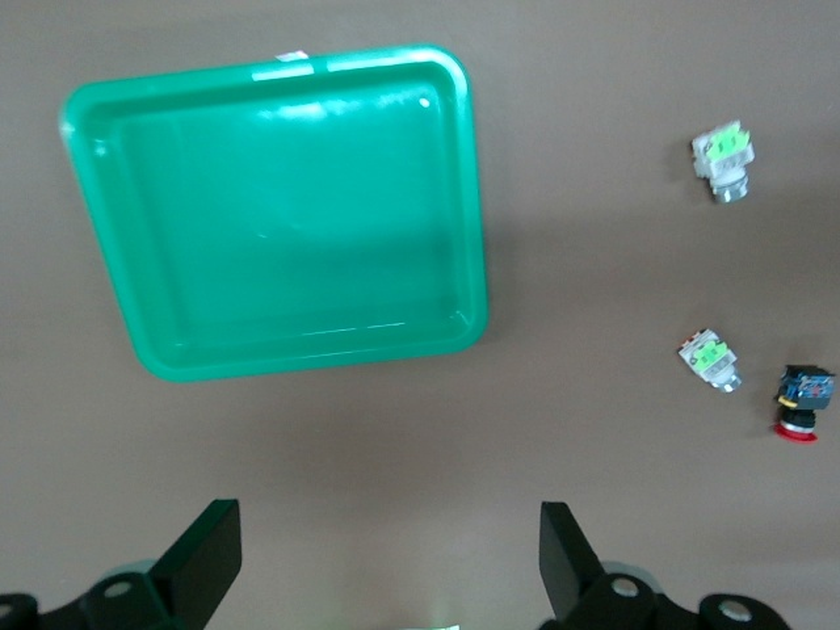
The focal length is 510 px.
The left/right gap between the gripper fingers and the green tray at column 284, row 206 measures 117 mm left.
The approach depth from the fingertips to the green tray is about 310 mm.
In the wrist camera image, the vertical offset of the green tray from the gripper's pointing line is 139 mm up.
